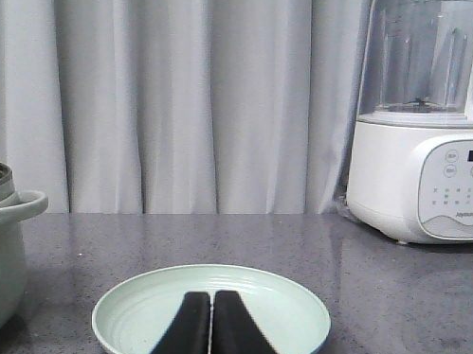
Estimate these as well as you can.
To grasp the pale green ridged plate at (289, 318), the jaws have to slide right.
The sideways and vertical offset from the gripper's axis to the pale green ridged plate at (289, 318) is 7 centimetres to the right and 17 centimetres down.
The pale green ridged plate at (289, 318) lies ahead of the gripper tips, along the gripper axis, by 25 centimetres.
